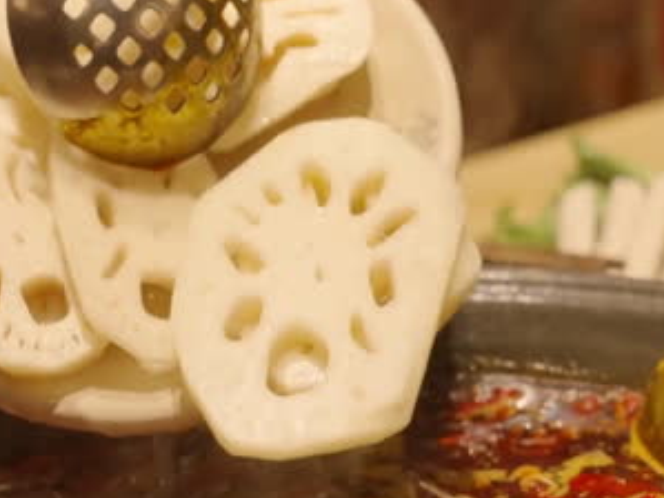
Operator: How wide must the gripper open to fit around the holes in lotus root @ (298, 363)?
Robot: 1.4 centimeters
Operator: How wide must the gripper open to fit around the sliced lotus root @ (316, 290)?
Robot: 6.1 centimeters
